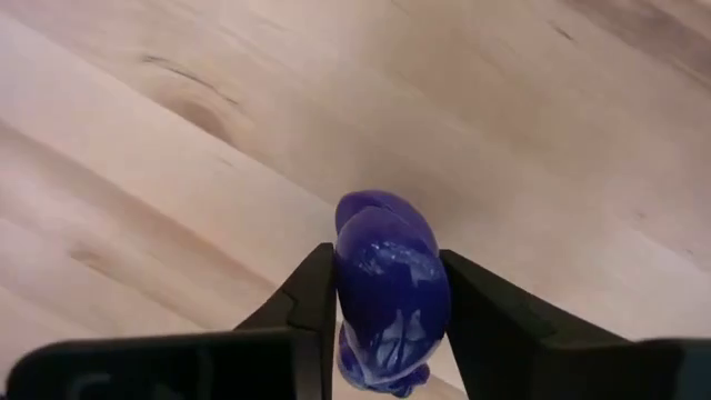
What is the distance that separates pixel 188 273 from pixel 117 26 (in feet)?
0.323

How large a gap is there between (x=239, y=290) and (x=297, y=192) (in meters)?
0.057

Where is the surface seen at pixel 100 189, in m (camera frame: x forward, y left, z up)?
(0.149, 0.105, 0.006)

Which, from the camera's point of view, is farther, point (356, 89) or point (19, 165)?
point (19, 165)

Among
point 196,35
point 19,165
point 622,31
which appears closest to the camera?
point 622,31

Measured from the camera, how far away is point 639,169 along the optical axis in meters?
0.105

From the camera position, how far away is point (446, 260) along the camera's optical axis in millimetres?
99

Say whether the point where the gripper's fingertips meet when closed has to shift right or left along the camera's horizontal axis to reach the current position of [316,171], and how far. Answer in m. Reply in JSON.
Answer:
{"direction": "left", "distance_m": 0.024}

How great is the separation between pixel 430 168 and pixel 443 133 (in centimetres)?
1.2

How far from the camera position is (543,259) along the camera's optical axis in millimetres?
123

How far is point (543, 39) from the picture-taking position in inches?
3.80

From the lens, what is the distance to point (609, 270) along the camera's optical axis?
0.395 feet

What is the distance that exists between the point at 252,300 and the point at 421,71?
116mm

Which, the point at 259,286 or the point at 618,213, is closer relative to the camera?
the point at 618,213

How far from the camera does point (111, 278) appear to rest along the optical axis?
0.558ft

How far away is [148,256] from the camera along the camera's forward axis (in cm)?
16.0

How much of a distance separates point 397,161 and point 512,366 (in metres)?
0.070

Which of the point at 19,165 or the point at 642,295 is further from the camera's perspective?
the point at 19,165

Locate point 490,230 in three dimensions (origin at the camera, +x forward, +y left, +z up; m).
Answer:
(0.123, -0.046, -0.009)

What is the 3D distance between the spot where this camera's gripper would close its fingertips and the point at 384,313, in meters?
0.028

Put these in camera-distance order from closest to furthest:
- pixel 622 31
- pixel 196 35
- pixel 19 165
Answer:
pixel 622 31 < pixel 196 35 < pixel 19 165

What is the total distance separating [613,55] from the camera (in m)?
0.095

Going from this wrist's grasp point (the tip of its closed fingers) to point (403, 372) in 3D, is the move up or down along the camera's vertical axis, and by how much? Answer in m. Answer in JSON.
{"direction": "down", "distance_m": 0.023}

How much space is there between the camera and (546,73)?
0.100 metres

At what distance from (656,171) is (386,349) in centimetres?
9.4

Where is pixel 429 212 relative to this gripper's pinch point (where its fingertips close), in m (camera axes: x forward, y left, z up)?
(0.015, -0.015, 0.016)

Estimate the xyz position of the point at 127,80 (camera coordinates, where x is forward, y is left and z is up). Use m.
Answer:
(0.125, 0.080, 0.043)
